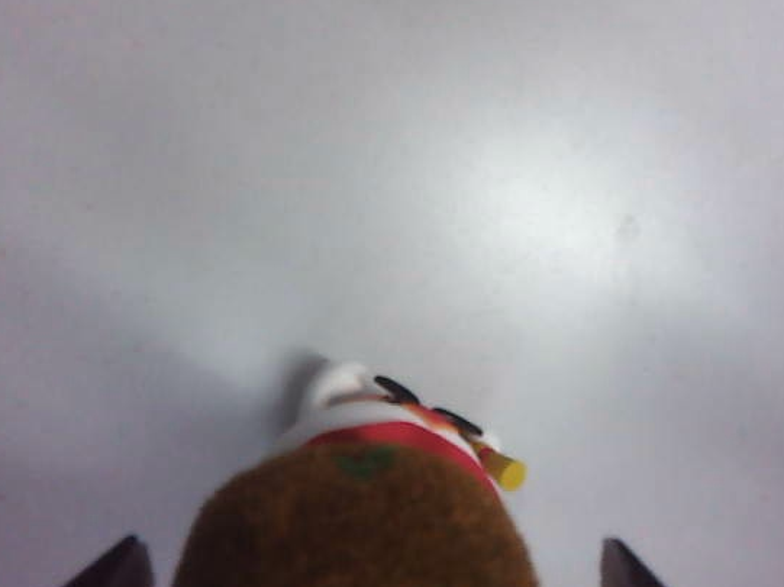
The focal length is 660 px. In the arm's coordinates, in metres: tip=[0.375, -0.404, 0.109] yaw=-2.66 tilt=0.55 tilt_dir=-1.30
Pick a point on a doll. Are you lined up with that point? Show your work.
Doll: at (396, 421)
Going straight down, the gripper lands at: (371, 547)
Error right in the image ≈ 0.006 m
Error up in the image ≈ 0.011 m
Image right, in the arm's axes = (cos(yaw), sin(yaw)) = (cos(-2.66), sin(-2.66)) = (-0.886, -0.463)
Image up, in the arm's axes = (-sin(yaw), cos(yaw)) = (0.463, -0.886)
Move = error right × image right + error up × image up = 0.006 × (-0.886, -0.463) + 0.011 × (0.463, -0.886) = (0.000, -0.013) m
Goal = tip + move = (0.375, -0.404) + (0.000, -0.013) = (0.375, -0.417) m
Length of the move = √(0.000² + (-0.013)²) = 0.013 m
Lined up (within 0.02 m)? 0.013 < 0.02, so yes
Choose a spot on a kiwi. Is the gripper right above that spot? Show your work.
Kiwi: at (358, 545)
Going straight down, the gripper lands at: (371, 547)
Error right in the image ≈ -0.003 m
Error up in the image ≈ 0.008 m
Image right, in the arm's axes = (cos(yaw), sin(yaw)) = (cos(-2.66), sin(-2.66)) = (-0.886, -0.463)
Image up, in the arm's axes = (-sin(yaw), cos(yaw)) = (0.463, -0.886)
Move = error right × image right + error up × image up = -0.003 × (-0.886, -0.463) + 0.008 × (0.463, -0.886) = (0.006, -0.006) m
Goal = tip + move = (0.375, -0.404) + (0.006, -0.006) = (0.381, -0.410) m
Length of the move = √(0.006² + (-0.006)²) = 0.008 m
Lined up (within 0.02 m)? 0.008 < 0.02, so yes
